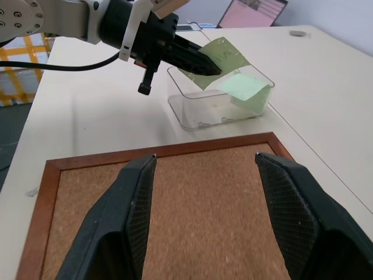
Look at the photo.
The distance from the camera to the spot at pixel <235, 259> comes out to 19.5cm.
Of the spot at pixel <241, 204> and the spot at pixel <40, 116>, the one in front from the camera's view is the spot at pixel <241, 204>.
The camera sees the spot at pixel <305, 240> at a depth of 6.3cm.
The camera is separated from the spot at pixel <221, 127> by 35.7cm.
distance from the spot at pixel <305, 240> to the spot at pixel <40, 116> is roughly 39.9cm
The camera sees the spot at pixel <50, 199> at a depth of 23.9cm.
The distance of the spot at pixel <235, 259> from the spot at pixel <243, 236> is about 2.3cm.
